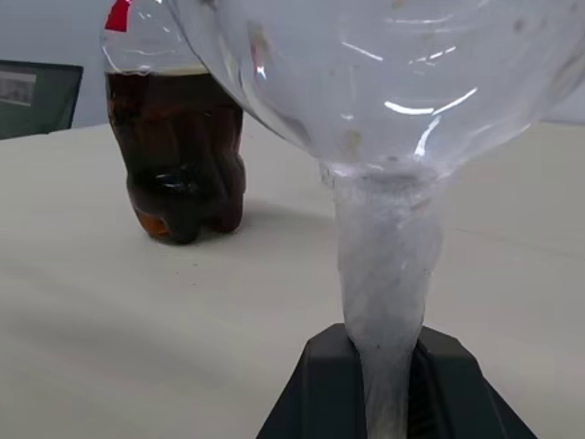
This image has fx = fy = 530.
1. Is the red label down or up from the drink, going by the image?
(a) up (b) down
(a)
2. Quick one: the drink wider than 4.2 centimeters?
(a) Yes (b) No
(a)
